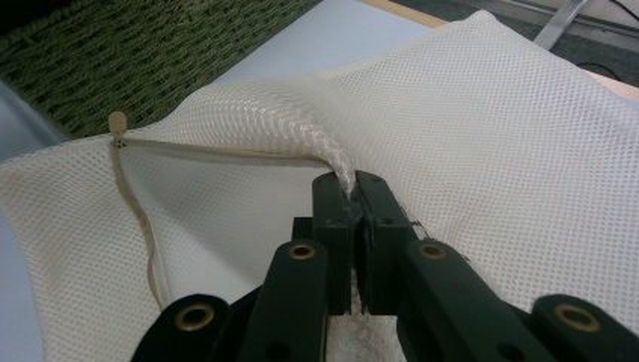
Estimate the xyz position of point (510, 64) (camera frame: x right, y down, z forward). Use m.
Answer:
(0.178, -0.109, 0.302)

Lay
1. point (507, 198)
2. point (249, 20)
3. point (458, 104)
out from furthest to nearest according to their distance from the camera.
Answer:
1. point (249, 20)
2. point (458, 104)
3. point (507, 198)

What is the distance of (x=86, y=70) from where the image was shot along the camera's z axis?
255 millimetres

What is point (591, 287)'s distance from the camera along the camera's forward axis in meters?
0.21

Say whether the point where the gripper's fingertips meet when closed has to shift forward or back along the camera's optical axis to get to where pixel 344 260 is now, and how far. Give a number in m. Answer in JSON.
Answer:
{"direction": "back", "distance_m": 0.033}

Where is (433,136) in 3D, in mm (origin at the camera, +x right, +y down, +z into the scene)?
(98, -39, 279)

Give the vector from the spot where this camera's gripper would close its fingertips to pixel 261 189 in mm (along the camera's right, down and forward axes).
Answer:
(-54, -2, 147)

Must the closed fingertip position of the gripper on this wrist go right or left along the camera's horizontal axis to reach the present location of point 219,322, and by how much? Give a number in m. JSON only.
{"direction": "left", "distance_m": 0.026}

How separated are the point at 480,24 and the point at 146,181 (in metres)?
0.35

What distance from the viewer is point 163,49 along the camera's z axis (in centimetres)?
28.8

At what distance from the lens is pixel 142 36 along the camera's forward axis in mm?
271

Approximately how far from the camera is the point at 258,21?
346 mm

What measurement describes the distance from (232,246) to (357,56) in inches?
9.24

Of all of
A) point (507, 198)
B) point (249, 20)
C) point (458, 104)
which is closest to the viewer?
point (507, 198)

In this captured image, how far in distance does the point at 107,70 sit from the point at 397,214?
283mm

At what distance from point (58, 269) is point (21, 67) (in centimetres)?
14.3

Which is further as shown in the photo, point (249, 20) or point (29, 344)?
point (249, 20)

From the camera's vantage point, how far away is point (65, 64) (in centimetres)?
24.3

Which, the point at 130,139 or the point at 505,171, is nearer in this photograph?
the point at 130,139

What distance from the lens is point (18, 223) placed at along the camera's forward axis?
209 mm

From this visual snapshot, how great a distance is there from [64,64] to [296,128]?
22.2 centimetres

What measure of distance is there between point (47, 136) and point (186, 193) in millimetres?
201

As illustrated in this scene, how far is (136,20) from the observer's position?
0.856 feet

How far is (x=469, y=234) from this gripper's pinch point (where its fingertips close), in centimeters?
16.0

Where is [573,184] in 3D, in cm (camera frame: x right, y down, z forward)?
(19.3, 0.2, 24.5)

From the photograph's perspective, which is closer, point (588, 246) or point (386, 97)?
point (588, 246)

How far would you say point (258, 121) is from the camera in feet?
0.48
